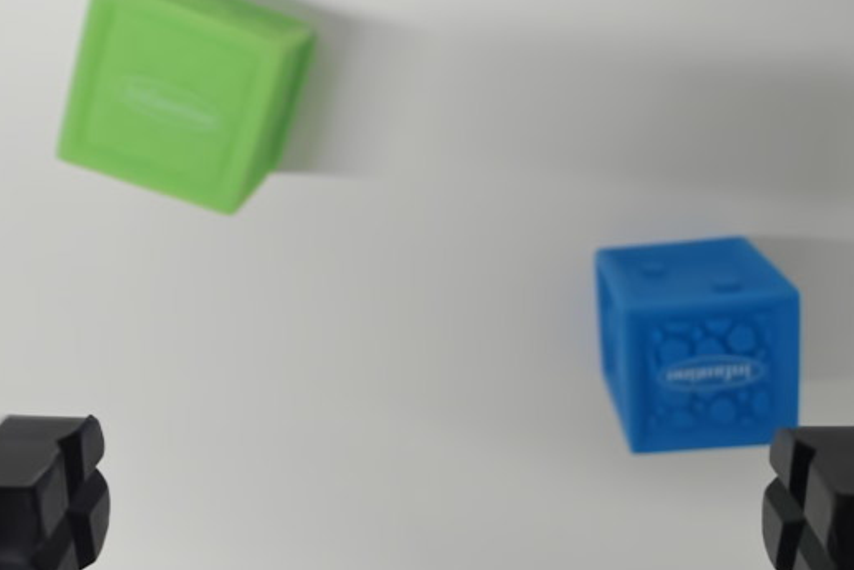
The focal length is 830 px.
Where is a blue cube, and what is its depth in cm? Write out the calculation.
Location: (699, 316)
Opposite edges: (694, 242), (709, 446)
Span in pixels = √((709 - 694)² + (446 - 242)²) = 205 px
Real span ≈ 7.1 cm
Depth = focal length × real span / span in pixels = 830 × 7.1 / 205 = 28.7 cm
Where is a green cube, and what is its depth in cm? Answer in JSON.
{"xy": [189, 71], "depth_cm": 24.1}
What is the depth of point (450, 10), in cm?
28.5
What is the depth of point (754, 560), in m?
0.350
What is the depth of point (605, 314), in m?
0.300
